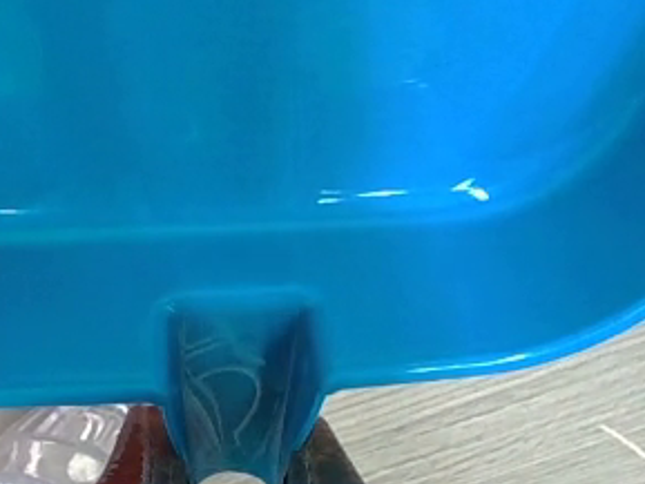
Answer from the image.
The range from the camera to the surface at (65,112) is 0.106 meters.
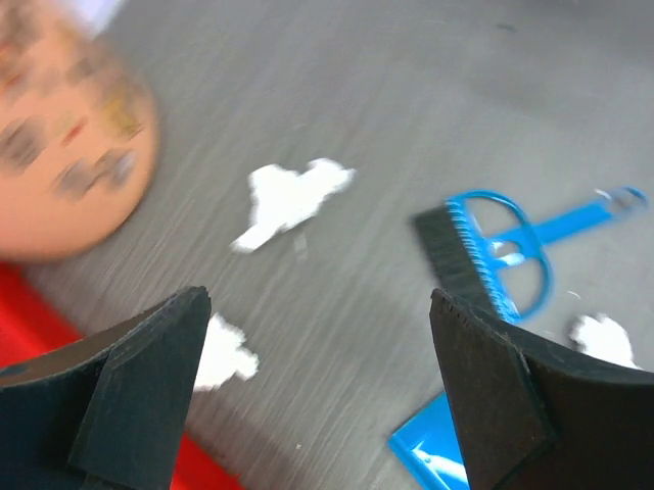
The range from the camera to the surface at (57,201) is 0.296 meters.
